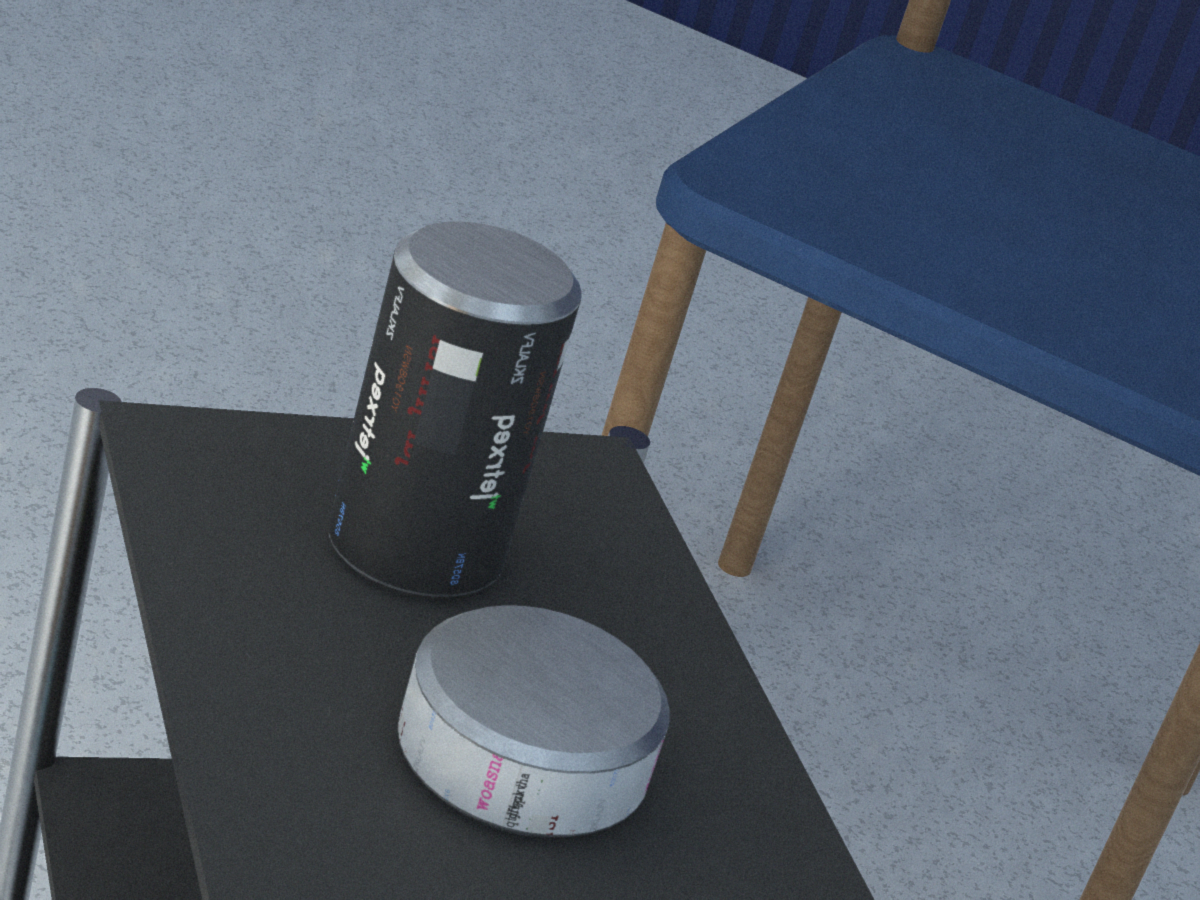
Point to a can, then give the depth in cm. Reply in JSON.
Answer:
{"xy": [452, 408], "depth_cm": 83.5}

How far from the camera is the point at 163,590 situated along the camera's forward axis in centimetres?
84.4

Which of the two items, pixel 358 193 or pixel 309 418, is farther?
pixel 358 193

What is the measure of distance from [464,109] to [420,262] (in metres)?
1.826

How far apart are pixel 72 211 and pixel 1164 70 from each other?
1.271 metres

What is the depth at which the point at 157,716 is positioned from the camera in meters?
1.634

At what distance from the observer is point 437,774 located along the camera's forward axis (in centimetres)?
77.9

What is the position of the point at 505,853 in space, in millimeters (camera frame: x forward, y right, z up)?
(772, -30, -127)

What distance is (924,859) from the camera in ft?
5.635

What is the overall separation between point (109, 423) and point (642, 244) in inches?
61.44

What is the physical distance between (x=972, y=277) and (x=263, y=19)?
1.444 m

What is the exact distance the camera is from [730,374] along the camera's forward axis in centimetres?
226.6

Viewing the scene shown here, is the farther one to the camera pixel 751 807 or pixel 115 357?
pixel 115 357

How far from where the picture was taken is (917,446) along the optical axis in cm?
224.0

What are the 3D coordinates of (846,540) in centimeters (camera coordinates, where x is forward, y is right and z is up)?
(206.4, 20.7, -7.6)

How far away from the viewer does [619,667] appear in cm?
81.3

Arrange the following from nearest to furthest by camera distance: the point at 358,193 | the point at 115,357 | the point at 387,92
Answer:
1. the point at 115,357
2. the point at 358,193
3. the point at 387,92

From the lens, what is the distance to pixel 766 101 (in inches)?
113.35
